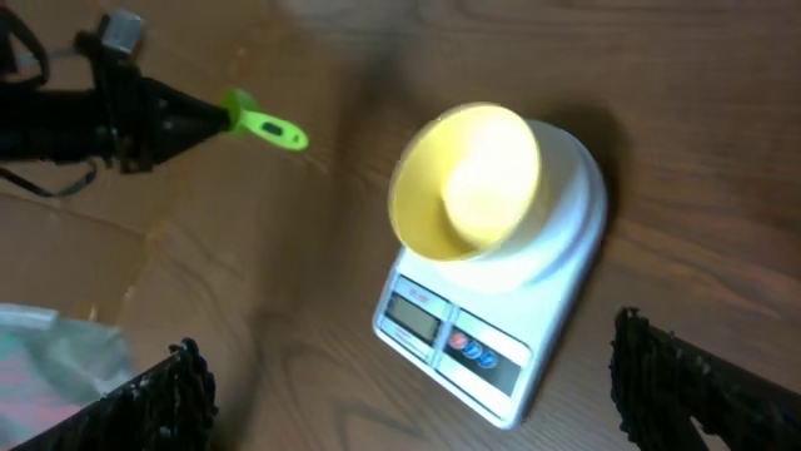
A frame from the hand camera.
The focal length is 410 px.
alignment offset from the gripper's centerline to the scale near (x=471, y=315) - Right by 0.056 metres; down by 0.123 metres
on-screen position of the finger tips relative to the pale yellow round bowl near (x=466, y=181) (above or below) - Below
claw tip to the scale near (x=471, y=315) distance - 0.228 metres
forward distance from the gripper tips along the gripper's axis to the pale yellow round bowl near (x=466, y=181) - 0.244 metres
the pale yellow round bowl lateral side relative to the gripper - Right
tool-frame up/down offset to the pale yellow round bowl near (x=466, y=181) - Down by 0.035 metres
